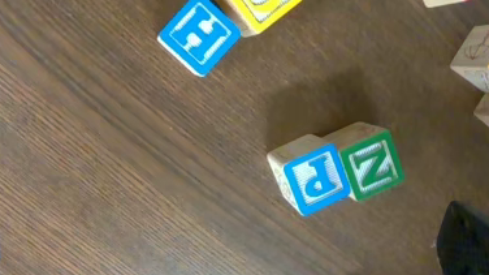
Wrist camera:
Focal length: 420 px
From the viewpoint of someone facing the lens, which side is the blue-faced cube @ (199,35) on when compared to the blue block @ (315,172), right or left?
right
With image rows numbered from the top starting at zero, is the row number of the blue-faced cube @ (199,35) smaller than that of the blue block @ (315,172)?
yes
Seen from the camera, does reaching the blue-faced cube @ (199,35) from its right put the hand between the blue block @ (315,172) and the blue-faced cube @ (199,35)?
yes
